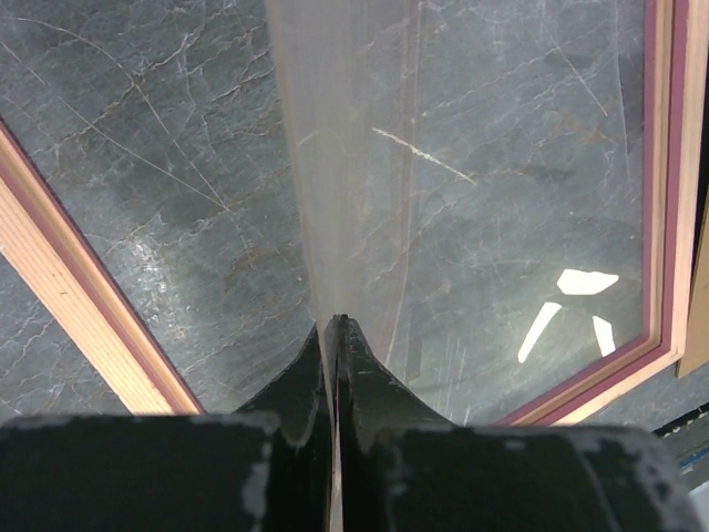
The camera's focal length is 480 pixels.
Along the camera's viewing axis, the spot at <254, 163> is 20.7 centimetres out.
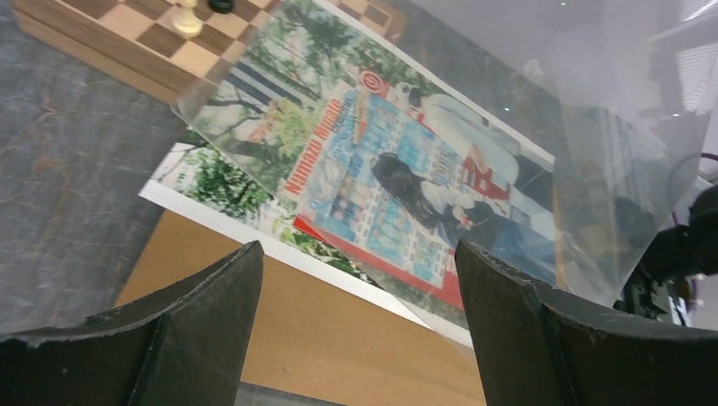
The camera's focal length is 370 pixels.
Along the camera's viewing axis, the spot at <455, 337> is 32.1 centimetres out.
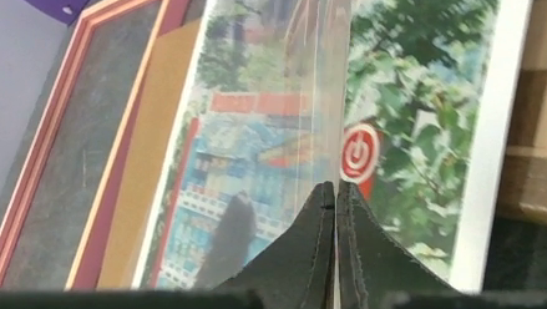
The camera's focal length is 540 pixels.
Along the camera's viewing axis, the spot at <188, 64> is 43.8 centimetres out.
